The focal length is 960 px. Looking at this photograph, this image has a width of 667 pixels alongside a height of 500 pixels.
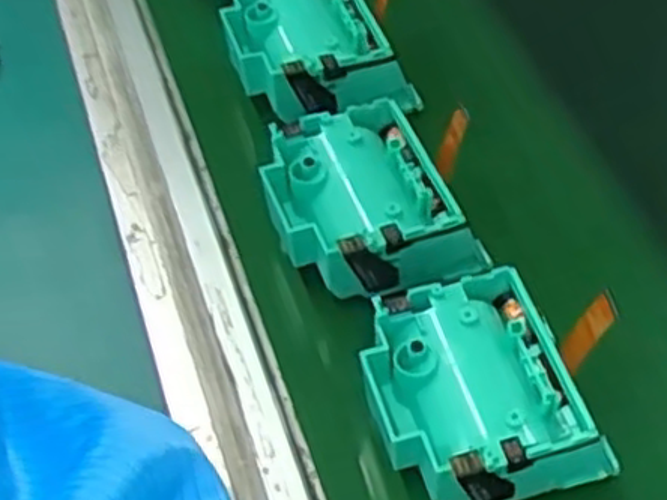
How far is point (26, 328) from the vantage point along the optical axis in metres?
0.42

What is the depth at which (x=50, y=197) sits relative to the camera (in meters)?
0.43

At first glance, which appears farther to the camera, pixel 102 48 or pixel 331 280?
pixel 102 48

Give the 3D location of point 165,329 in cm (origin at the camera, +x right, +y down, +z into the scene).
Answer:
(-6.5, 3.2, 38.6)

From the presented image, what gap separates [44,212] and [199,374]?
4.40 inches

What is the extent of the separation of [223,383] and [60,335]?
0.09 m

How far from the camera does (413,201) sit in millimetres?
376

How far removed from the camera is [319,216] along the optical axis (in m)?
0.39

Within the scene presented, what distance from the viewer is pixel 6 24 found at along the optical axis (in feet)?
1.70

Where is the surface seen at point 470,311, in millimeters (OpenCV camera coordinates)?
(48, 22, 335)

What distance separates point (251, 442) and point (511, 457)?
99 mm

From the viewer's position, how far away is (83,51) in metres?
0.51

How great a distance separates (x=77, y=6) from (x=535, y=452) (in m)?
0.37

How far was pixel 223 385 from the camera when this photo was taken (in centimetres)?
36.7

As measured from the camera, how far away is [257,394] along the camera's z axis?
0.36 meters

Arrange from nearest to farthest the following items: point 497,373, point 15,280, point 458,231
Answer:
point 497,373 < point 458,231 < point 15,280

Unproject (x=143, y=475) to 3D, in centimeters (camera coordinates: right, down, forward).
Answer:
(-5.5, 6.6, 28.4)

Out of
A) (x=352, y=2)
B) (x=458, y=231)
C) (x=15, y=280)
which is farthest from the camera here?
(x=352, y=2)

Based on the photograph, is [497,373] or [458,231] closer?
[497,373]

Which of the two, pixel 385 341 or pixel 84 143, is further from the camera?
pixel 84 143

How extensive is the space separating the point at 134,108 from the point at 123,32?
0.248 feet

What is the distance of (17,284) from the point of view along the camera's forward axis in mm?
425
